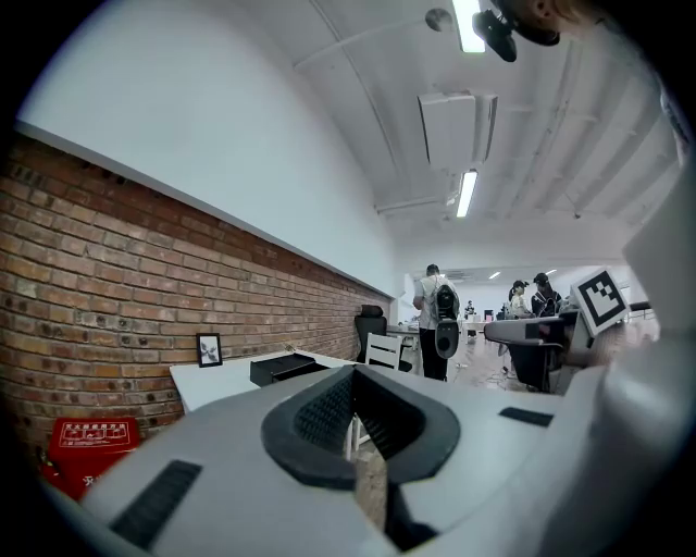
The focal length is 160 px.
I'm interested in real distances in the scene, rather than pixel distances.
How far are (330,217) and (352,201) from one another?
0.620 meters

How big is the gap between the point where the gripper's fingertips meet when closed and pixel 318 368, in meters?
0.655

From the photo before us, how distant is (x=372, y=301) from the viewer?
2.677m

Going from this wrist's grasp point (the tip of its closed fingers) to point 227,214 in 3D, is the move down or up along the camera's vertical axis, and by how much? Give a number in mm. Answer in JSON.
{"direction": "up", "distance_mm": 346}

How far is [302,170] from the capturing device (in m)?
1.030

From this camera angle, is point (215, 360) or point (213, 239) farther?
point (213, 239)

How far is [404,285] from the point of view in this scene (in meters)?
3.791

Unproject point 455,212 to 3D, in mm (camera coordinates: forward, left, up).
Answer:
(2655, -1979, 1285)

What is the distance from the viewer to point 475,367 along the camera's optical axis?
2512mm

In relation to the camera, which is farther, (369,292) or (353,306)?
(369,292)

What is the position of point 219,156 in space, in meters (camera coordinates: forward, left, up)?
(0.506, 0.581, 0.555)

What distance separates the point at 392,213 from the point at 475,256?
2.123 m

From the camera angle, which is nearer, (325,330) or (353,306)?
(325,330)

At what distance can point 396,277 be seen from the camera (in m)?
3.761

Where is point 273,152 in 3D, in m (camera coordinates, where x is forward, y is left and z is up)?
(0.782, 0.458, 0.767)

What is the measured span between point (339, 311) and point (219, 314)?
1.190 meters

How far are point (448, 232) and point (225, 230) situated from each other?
13.170 feet

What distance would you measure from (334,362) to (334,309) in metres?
0.768

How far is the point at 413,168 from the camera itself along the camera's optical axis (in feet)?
6.942

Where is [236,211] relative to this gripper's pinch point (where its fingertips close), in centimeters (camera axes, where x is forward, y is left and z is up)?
(51.6, 52.3, 36.8)

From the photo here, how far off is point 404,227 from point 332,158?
2707 mm

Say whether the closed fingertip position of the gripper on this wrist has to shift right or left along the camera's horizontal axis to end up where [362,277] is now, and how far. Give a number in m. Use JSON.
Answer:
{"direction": "right", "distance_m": 0.145}

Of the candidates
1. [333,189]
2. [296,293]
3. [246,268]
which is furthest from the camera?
[333,189]

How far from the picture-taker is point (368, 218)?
2242 millimetres

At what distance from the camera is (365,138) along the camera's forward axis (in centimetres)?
168.0

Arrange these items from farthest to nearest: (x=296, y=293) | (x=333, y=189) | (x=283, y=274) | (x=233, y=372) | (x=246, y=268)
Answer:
(x=333, y=189) > (x=296, y=293) > (x=283, y=274) > (x=246, y=268) > (x=233, y=372)

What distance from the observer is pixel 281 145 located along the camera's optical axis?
82.5cm
